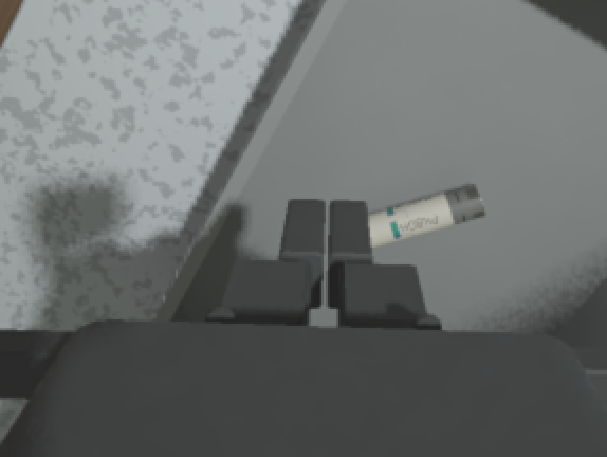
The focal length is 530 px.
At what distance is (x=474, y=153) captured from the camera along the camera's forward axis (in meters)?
0.29

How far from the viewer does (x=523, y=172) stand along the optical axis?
29.0 centimetres

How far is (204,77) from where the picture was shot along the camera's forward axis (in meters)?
0.28

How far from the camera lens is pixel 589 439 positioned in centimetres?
7.0
